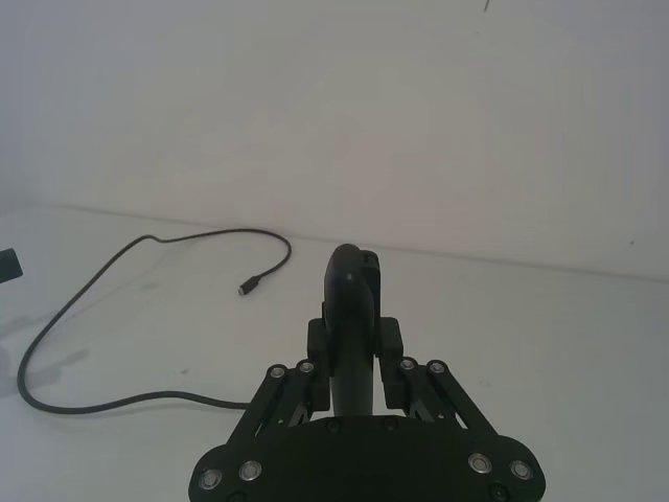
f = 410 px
The 3D distance between point x=651, y=243 and point x=55, y=229 comes to 901 mm.
The 3D distance between point x=500, y=48 and point x=459, y=242 comes to 279 mm.
The picture puts point x=500, y=48 at a depth of 511 mm.
By my estimate, point x=609, y=160 is 526 mm from the camera.
The distance separating point x=609, y=160 and point x=129, y=198 is roughly 798 mm.
The distance between the lens and point x=651, y=243 is 574 mm.
The depth of point x=646, y=277 is 599 mm.
The range from the camera to point x=55, y=229 is 656 mm.
